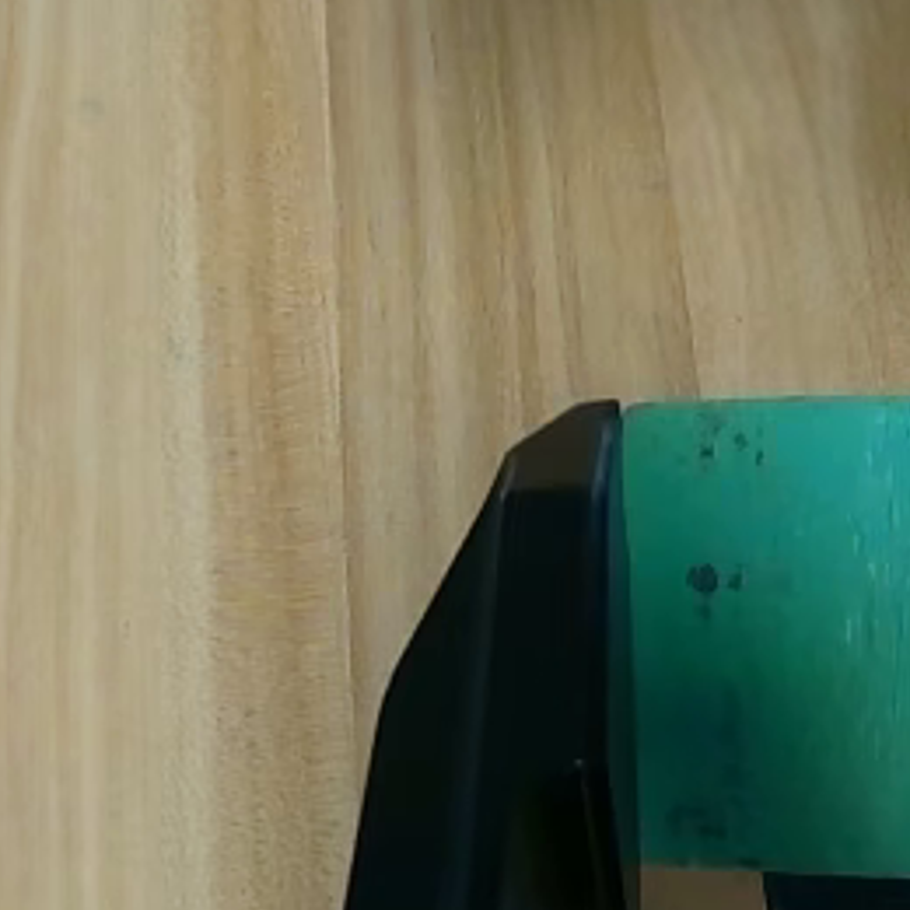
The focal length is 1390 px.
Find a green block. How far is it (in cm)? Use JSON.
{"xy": [855, 575], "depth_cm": 12.2}
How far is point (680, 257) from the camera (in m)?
0.227
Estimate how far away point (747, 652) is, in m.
0.124
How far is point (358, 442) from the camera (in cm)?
22.4
